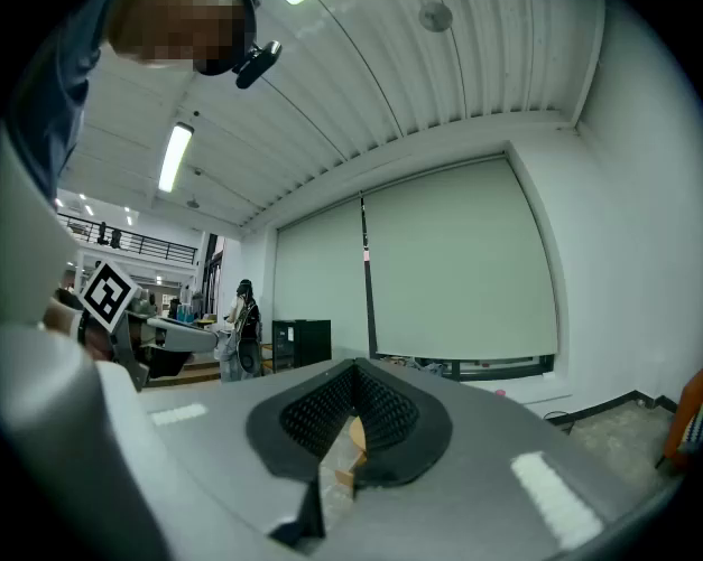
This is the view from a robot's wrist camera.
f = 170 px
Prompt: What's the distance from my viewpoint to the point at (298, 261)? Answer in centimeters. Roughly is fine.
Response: 238 centimeters.

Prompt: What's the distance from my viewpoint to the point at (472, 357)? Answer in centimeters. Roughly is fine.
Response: 116 centimeters.

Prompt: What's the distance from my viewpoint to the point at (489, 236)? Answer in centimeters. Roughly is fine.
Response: 115 centimeters.

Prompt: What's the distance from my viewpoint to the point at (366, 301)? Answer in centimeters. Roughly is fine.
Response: 175 centimeters.

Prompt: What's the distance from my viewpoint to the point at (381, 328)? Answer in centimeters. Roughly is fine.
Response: 168 centimeters.

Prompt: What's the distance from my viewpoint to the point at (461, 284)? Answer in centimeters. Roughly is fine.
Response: 127 centimeters.

